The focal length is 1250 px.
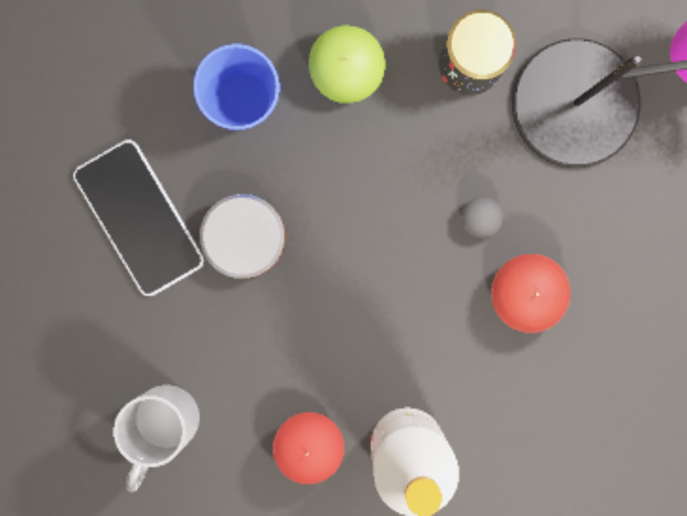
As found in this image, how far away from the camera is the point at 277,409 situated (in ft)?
4.272

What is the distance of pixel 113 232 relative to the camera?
4.251 feet

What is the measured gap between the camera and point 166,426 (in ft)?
4.261

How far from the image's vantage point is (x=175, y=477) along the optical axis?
4.273ft

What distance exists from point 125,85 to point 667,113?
0.565 metres

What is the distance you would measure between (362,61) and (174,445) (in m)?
0.437

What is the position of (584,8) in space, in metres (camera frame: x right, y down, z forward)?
(0.252, -0.261, 1.302)

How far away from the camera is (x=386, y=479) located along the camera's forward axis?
3.578 ft

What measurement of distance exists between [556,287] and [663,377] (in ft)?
0.567

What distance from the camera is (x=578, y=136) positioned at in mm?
1287

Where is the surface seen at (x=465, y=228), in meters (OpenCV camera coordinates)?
(0.126, -0.030, 1.277)

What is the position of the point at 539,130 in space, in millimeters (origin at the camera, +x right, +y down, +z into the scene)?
(203, -132, 1288)

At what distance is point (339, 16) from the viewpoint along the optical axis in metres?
1.304

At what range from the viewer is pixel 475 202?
1.267m

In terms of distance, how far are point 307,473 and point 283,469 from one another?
0.089ft

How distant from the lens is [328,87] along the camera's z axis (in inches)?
49.10
